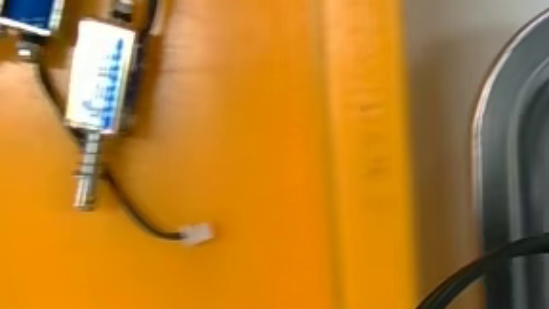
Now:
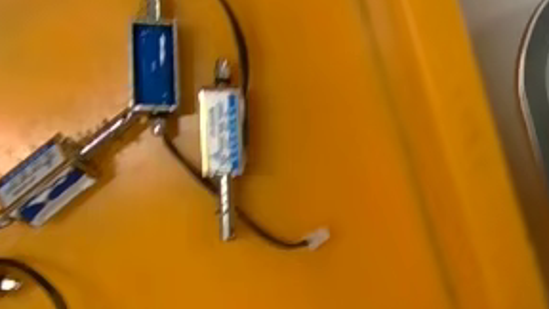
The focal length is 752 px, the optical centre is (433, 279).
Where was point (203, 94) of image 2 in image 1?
[85, 25]
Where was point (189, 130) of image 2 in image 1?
[72, 65]
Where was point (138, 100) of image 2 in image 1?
[5, 11]
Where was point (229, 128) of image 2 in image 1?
[109, 76]
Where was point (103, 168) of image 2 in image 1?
out of view
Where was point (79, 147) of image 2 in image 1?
out of view
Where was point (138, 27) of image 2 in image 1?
out of view
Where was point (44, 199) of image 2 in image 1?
out of view
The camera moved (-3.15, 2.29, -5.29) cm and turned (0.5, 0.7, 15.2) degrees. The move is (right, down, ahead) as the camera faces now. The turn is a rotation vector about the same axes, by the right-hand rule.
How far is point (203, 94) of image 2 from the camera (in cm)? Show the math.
Same point in image 1: (85, 25)
Lens distortion: small
Without the rotation = (85, 25) rotated by (-0.5, -0.7, -15.2) degrees = (21, 132)
Parallax in x = 21 - 203 = -182 px
Pixels from centre = 21 - 433 = -412 px
Depth = (focal length · move right - pixels from centre · move ahead) / parallax = (752 · (-3.15) - (-412) · (-5.29)) / (-182) = (-2368.8 - 2179.48) / (-182) = -4548.28 / (-182) = 25.0 cm
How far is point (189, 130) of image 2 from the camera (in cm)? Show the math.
Same point in image 1: (72, 65)
Lens distortion: small
Without the rotation = (72, 65) rotated by (-0.5, -0.7, -15.2) degrees = (18, 174)
Parallax in x = 18 - 189 = -171 px
Pixels from centre = 18 - 433 = -415 px
Depth = (focal length · move right - pixels from centre · move ahead) / parallax = (752 · (-3.15) - (-415) · (-5.29)) / (-171) = (-2368.8 - 2195.35) / (-171) = -4564.15 / (-171) = 26.7 cm
